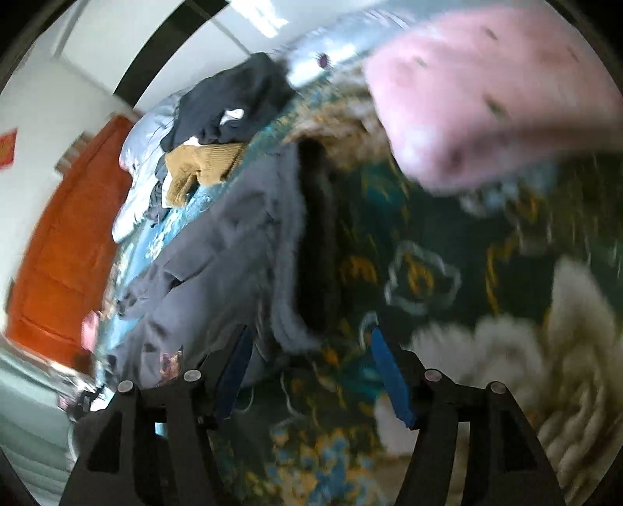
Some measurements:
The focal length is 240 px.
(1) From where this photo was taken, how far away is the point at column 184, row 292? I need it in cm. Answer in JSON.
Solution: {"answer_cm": 27.5}
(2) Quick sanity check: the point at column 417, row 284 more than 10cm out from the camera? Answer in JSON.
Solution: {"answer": true}
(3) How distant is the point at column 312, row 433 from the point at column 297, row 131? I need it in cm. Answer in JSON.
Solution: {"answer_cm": 40.8}
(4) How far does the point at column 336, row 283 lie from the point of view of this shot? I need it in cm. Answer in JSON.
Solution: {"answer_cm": 19.1}
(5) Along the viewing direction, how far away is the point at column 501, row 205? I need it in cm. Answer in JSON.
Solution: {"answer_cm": 13.5}
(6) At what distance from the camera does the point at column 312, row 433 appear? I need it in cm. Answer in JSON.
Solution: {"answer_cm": 15.6}
